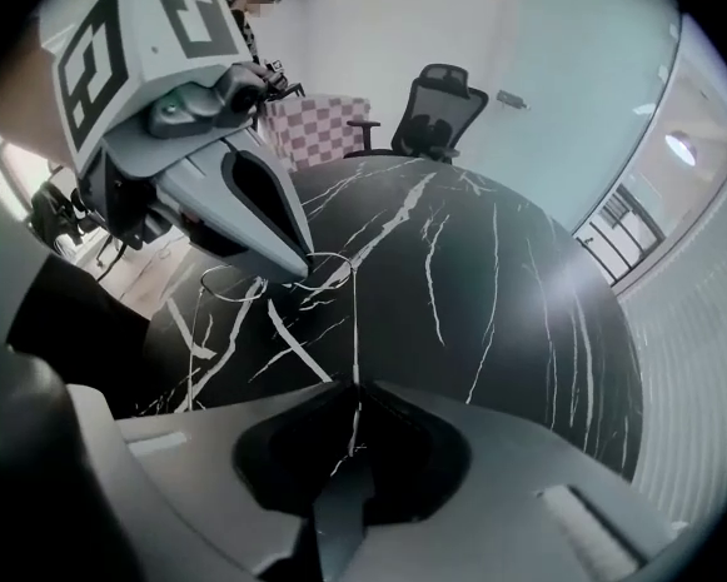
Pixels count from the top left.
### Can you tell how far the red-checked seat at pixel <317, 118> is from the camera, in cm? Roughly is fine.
82

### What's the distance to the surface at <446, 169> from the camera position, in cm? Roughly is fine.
38

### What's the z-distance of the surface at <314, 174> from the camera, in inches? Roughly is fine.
12

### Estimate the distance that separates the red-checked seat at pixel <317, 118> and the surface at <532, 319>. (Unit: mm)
1291

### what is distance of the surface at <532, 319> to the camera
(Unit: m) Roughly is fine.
0.18

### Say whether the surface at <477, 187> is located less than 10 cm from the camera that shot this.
nope

